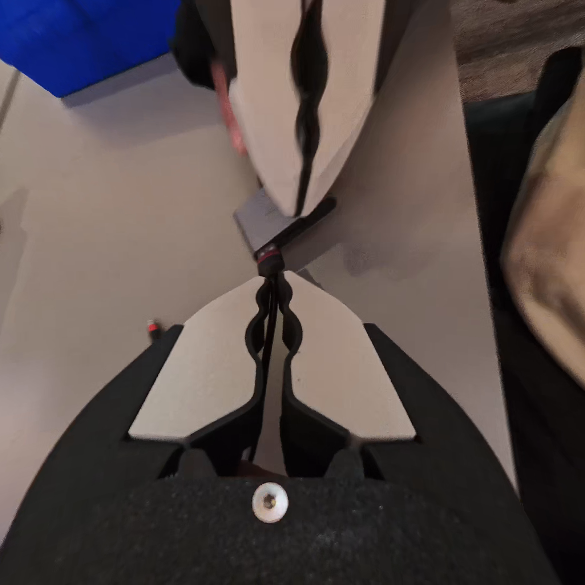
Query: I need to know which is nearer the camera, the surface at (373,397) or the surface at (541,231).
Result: The surface at (373,397)
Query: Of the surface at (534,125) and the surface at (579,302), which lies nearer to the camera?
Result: The surface at (579,302)
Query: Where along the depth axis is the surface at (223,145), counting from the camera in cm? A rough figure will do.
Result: 25 centimeters
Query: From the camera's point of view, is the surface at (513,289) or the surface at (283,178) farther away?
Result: The surface at (513,289)
